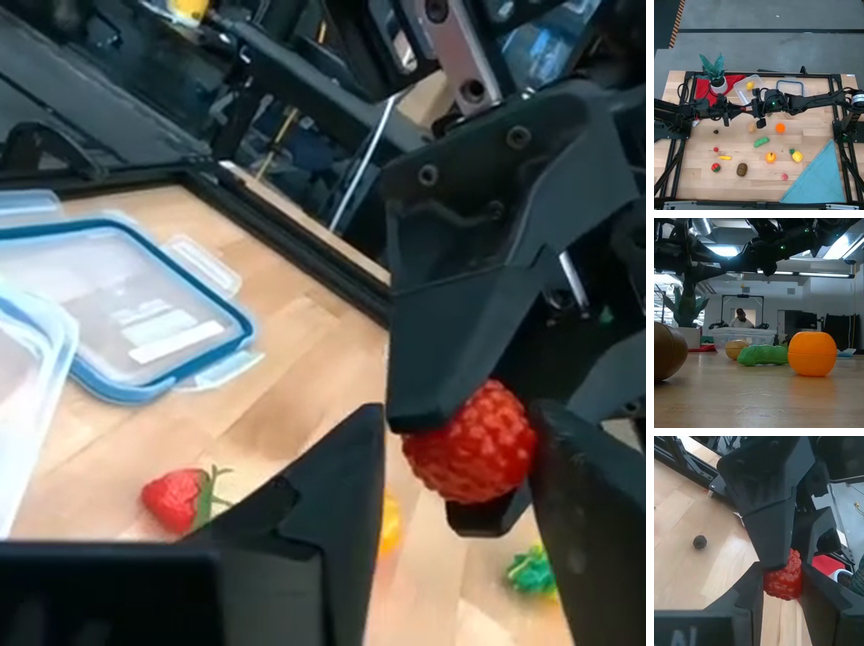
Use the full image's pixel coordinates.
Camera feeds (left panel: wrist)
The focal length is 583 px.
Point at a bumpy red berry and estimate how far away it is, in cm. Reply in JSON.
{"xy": [469, 442], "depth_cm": 9.7}
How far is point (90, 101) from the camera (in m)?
3.07
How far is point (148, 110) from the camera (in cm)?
337.4
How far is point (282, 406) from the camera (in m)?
0.44
